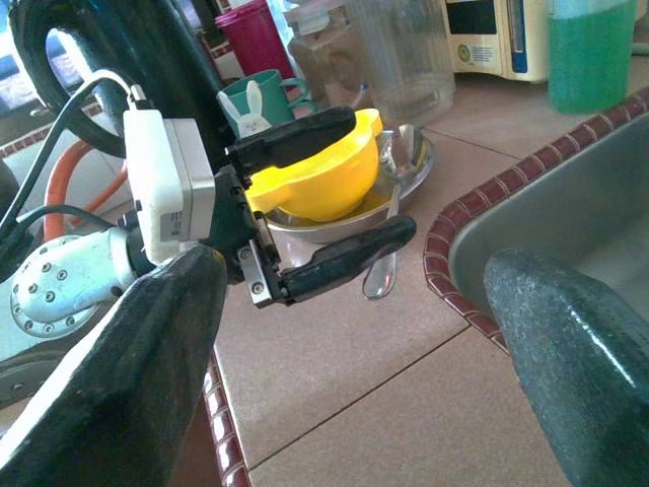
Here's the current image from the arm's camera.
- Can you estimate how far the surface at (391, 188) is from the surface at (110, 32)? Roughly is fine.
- 37 cm
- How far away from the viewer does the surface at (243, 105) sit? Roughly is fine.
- 47 cm
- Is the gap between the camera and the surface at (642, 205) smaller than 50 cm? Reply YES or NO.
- YES
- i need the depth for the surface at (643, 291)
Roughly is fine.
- 38 cm
